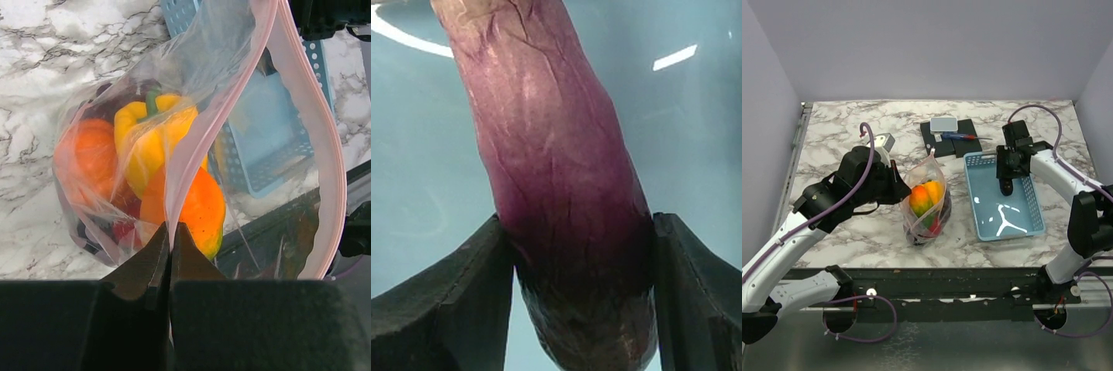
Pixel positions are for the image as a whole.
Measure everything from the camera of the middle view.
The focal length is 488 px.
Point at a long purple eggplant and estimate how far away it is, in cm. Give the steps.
Location: (547, 144)
Edge pixels: (496, 201), (629, 159)
Apparent span = √((629 − 496)² + (201 − 159)²) = 139 px
Physical span ≈ 3.4 cm
Depth = focal length × physical span / apparent span = 488 × 3.4 / 139 = 11.9 cm
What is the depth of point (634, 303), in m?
0.13
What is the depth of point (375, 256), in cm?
23.2
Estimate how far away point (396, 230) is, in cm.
22.6
